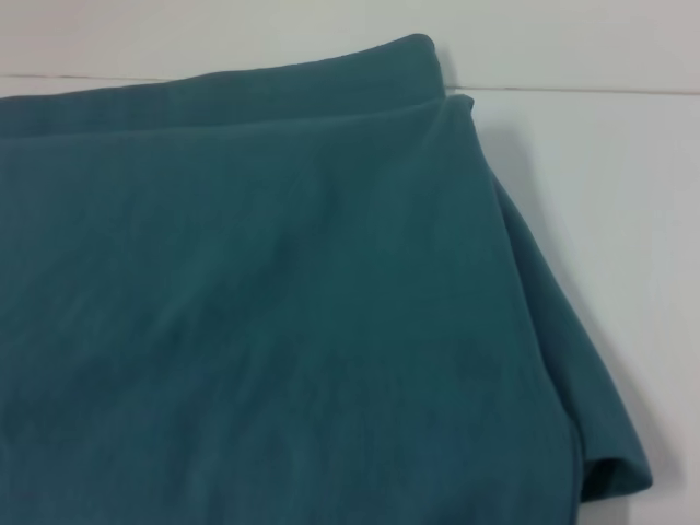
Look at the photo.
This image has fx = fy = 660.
What's the camera's distance to the shirt at (273, 318)?
a) 24.3 cm b) 39.4 cm

a

Please verify whether the lens is less than 40 cm from the spot at (470, 225).
a) No b) Yes

b

What's the 3D distance the shirt at (273, 318) to the spot at (470, 225)?
a) 3.9 cm b) 16.8 cm c) 8.1 cm

c

Say the depth of the spot at (482, 16).
a) 308.4 cm b) 70.5 cm c) 147.5 cm d) 33.7 cm

d

